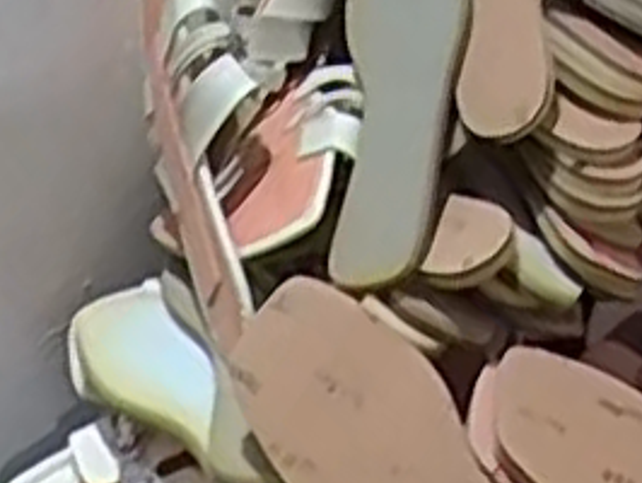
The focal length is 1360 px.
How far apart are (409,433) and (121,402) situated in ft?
0.548

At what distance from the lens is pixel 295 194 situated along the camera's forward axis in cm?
70.1

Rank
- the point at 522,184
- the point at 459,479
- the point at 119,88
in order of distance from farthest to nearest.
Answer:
1. the point at 119,88
2. the point at 522,184
3. the point at 459,479

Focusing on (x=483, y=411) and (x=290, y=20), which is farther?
(x=290, y=20)

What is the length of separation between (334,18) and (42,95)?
16.7 cm

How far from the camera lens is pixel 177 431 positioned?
68.9 centimetres

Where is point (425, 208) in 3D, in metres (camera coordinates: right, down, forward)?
(0.051, -0.016, 0.659)

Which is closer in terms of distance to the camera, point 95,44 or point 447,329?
point 447,329

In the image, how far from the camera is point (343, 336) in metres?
0.648

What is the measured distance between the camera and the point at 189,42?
0.720m

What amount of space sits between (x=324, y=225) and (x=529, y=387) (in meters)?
0.135

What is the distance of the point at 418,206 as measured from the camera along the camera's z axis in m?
0.662

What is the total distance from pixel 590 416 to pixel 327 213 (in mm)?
167

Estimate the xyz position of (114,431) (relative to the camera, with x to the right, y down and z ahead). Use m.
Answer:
(-0.108, 0.099, 0.741)

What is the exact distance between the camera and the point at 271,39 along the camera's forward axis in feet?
2.563

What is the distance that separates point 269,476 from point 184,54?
22.9 centimetres

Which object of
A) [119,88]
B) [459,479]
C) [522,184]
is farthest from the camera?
[119,88]

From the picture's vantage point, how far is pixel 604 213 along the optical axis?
0.673 meters

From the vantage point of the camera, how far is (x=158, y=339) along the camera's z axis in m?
0.754

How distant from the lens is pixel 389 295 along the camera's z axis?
0.670 meters

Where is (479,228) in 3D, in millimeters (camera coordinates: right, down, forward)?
(77, -6, 661)

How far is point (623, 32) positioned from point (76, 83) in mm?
308

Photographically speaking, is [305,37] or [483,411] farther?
[305,37]
